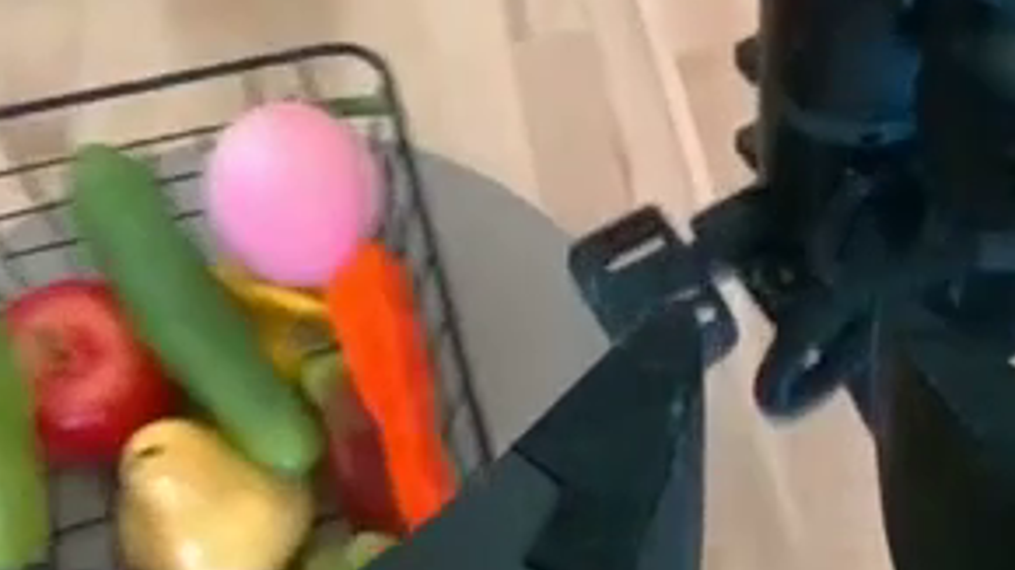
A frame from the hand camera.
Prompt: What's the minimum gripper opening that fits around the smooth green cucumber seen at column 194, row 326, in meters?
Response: It's about 0.039 m across.

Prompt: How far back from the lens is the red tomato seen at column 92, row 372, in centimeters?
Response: Close to 46.8 cm.

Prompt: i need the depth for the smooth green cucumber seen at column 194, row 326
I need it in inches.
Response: Somewhere near 18.2 in.

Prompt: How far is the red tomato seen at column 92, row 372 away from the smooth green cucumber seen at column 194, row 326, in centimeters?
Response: The distance is about 5.1 cm.

